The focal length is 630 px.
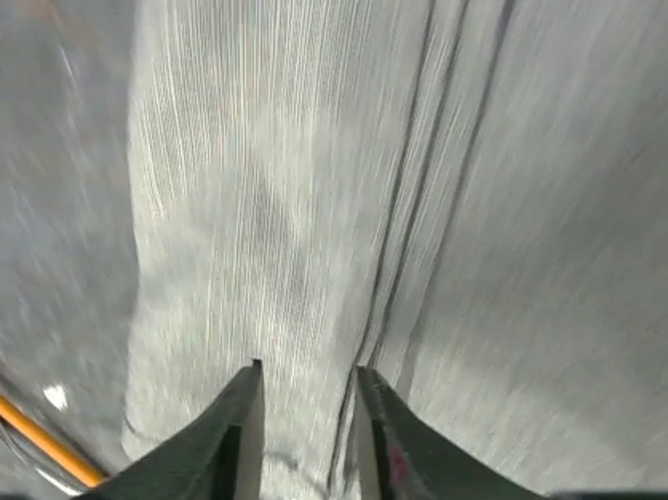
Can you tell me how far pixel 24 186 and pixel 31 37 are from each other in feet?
0.171

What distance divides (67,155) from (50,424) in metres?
0.129

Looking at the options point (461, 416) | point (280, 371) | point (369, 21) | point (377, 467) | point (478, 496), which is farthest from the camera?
point (280, 371)

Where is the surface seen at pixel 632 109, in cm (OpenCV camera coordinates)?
(6.0, -2.8, 13.0)

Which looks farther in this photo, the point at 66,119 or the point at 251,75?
the point at 66,119

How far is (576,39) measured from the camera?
0.428ft

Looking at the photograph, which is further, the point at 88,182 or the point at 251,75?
the point at 88,182

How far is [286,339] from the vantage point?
190 millimetres

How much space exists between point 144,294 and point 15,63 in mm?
85

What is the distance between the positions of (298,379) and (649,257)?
0.344 ft

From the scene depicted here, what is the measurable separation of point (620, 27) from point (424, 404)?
0.104 metres

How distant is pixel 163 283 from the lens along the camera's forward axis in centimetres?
20.5

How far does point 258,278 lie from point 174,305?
0.124ft

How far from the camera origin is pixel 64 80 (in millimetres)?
195

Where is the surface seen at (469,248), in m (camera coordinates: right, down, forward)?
(0.033, 0.000, 0.155)

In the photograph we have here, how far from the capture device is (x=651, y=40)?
0.410ft

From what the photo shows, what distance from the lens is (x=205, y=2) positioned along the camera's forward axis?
0.163 m

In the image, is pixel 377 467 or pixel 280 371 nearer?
pixel 377 467

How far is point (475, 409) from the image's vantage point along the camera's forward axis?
0.168 metres

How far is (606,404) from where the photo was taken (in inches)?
6.01

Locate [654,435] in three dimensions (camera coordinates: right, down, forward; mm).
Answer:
(78, 45, 150)

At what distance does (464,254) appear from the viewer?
0.156m

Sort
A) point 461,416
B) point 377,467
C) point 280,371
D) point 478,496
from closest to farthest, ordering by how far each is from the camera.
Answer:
point 478,496
point 377,467
point 461,416
point 280,371
